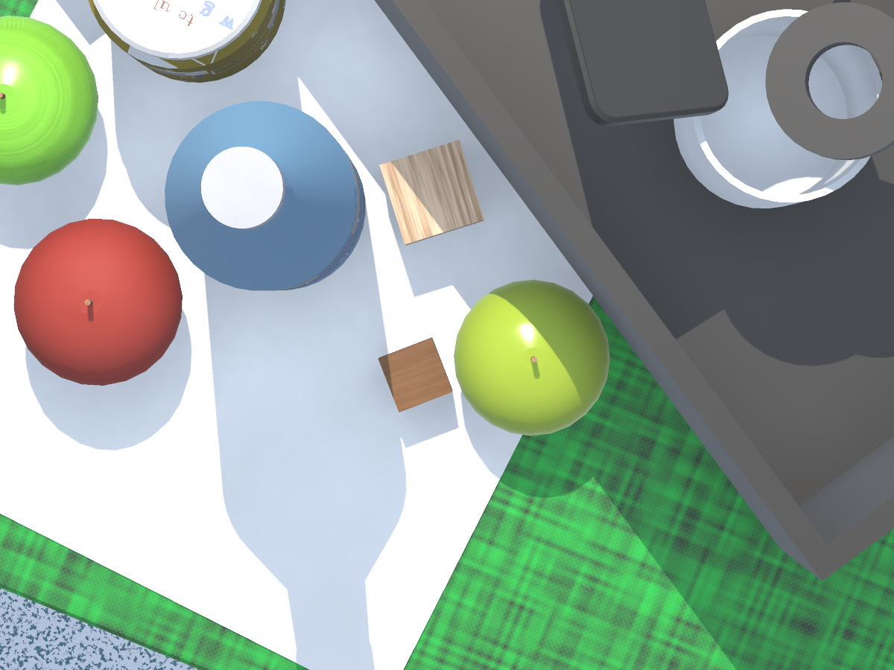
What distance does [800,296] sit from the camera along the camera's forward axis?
1504mm

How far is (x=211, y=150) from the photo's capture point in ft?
4.224

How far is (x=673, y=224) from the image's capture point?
4.932 ft

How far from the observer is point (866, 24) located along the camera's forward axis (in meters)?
1.369

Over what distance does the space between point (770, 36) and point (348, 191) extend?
273mm

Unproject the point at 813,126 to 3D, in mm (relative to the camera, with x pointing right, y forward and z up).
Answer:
(152, 1374, 87)

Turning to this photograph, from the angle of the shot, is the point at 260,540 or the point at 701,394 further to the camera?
the point at 260,540

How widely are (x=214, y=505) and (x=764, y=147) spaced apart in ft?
0.980

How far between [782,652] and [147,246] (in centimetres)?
34.4

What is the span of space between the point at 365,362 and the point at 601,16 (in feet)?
0.754

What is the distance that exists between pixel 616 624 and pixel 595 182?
20.2 centimetres

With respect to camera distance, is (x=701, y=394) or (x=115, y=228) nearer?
(x=701, y=394)

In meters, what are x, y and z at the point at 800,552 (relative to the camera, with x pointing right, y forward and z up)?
(0.143, 1.340, -0.088)

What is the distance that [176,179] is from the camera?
4.290 ft

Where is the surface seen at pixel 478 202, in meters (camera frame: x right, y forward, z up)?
(0.014, 1.469, 0.059)

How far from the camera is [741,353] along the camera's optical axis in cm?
150.4

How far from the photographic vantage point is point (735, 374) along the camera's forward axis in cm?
150.4

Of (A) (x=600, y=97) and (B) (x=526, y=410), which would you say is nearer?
(A) (x=600, y=97)

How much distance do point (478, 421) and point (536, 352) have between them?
3.01 inches

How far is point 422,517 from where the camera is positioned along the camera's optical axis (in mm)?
1508

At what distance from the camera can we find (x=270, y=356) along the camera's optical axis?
4.944ft
